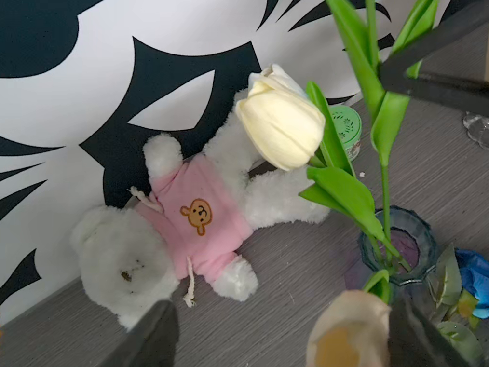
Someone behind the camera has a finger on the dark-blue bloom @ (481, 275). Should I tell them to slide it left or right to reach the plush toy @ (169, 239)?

left

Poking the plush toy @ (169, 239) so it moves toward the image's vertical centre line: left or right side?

left

